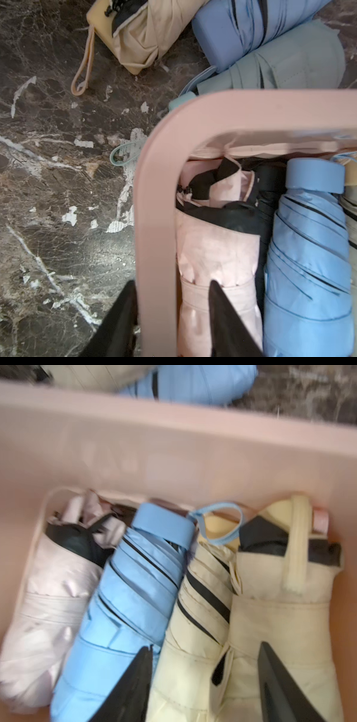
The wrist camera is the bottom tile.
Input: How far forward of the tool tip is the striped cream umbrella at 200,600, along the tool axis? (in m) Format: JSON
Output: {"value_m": 0.053}
